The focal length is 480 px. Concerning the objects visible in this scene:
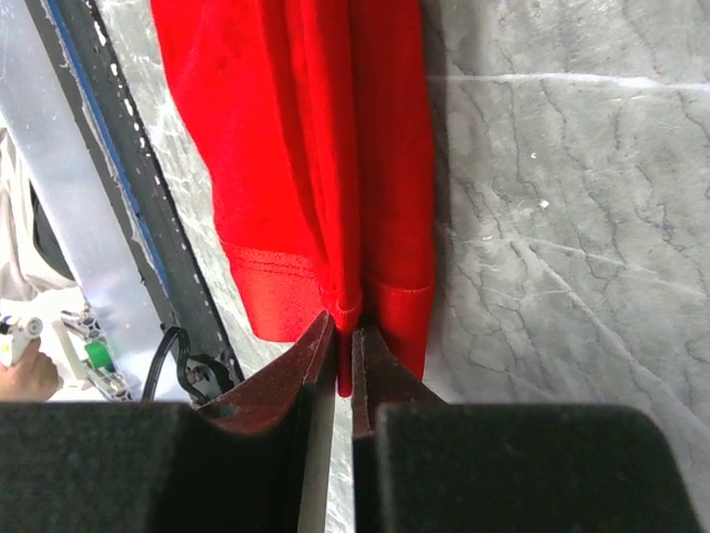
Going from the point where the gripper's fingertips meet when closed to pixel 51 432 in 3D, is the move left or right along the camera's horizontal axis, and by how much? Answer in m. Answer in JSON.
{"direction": "left", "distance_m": 0.017}

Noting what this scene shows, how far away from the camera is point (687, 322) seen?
0.089 metres

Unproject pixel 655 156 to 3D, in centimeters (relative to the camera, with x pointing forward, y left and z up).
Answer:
(8.3, -5.2, 1.9)

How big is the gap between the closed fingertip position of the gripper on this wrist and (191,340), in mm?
227

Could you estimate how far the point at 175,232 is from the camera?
29.1 centimetres

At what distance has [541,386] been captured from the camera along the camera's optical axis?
0.396 ft

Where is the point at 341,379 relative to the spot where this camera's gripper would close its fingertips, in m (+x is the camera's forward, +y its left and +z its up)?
(-0.011, 0.001, -0.014)

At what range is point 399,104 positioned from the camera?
11.1 cm

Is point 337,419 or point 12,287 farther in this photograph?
point 12,287

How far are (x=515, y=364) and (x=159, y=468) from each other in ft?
0.353

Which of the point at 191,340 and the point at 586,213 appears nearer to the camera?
the point at 586,213

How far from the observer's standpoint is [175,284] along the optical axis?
32.8 centimetres

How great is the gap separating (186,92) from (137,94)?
129 millimetres

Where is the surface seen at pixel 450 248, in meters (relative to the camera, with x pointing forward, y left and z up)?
(0.127, -0.025, 0.005)

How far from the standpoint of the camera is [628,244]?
92 millimetres

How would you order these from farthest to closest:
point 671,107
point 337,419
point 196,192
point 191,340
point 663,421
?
1. point 191,340
2. point 196,192
3. point 337,419
4. point 663,421
5. point 671,107

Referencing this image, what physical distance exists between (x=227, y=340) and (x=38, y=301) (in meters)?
0.973

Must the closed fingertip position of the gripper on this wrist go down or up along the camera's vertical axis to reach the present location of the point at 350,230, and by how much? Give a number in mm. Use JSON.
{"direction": "up", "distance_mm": 27}

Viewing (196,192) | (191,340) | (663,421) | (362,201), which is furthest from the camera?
(191,340)

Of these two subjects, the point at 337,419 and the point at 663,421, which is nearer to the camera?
the point at 663,421

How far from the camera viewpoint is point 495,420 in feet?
0.107

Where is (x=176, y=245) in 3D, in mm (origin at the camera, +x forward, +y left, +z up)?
(298, 110, 13)

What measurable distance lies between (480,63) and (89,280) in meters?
0.631

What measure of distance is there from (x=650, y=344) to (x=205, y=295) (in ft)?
0.814

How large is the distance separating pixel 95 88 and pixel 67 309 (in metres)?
0.837

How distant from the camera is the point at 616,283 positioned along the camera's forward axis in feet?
0.316

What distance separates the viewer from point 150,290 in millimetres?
375
